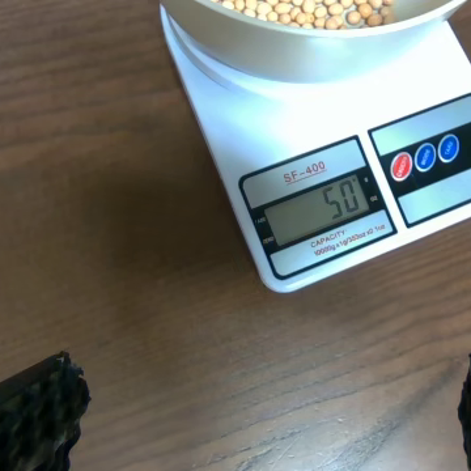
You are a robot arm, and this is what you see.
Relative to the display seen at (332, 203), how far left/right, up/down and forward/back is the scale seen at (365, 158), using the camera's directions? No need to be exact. Right 18 millimeters, then up 23 millimeters, then forward 4 millimeters.
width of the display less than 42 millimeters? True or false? True.
